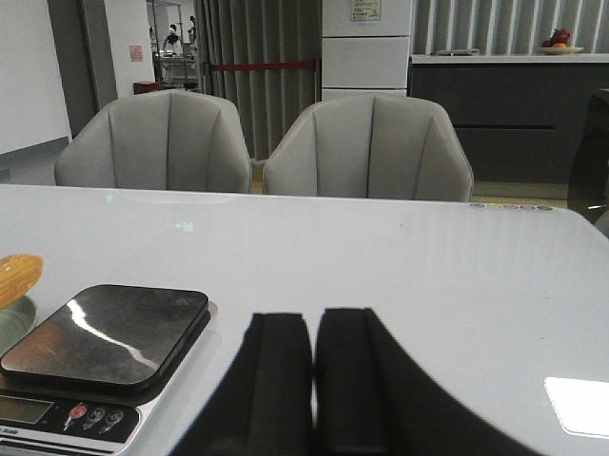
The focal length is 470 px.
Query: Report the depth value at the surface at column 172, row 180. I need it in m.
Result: Around 1.272m
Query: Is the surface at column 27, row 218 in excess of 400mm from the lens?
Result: Yes
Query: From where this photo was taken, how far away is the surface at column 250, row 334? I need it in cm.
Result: Around 10.7cm
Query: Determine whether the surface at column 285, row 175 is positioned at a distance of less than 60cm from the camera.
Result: No
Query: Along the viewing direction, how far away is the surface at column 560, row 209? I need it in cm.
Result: Around 82.7cm
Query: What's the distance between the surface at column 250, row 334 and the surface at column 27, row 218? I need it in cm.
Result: Around 84.6cm
